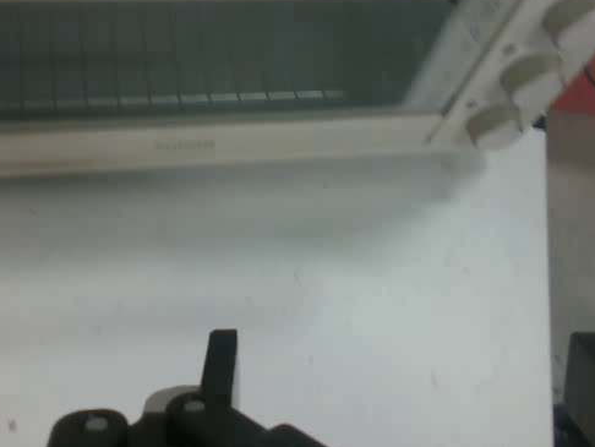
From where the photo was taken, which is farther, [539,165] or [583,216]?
[583,216]

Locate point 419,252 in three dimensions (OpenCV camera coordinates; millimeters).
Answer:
(97, 24, 597)

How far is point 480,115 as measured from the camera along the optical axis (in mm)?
575

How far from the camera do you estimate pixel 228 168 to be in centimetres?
59.8

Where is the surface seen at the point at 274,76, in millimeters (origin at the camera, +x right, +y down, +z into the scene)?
(-16, -105, 527)

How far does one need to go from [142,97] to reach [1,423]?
24.1 centimetres

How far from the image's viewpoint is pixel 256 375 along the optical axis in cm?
53.4

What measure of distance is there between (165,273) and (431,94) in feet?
0.78

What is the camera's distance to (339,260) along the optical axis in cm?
58.2

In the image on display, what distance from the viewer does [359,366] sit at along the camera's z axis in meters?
0.55

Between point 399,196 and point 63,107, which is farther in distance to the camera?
point 399,196

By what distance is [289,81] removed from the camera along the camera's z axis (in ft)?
1.75

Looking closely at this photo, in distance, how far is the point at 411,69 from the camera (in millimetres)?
523

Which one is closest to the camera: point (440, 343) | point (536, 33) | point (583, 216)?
point (536, 33)

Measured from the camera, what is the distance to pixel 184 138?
54.6cm

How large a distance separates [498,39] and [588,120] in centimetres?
149.2

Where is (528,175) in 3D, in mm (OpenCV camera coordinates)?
(197, -41, 642)

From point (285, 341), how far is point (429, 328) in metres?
0.11

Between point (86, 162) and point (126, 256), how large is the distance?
0.08 meters

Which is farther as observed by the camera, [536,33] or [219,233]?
[219,233]

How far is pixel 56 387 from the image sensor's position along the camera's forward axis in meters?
0.51

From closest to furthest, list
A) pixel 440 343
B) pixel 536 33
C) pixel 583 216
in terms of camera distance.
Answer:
pixel 536 33 → pixel 440 343 → pixel 583 216

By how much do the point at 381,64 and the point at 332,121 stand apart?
0.06 meters
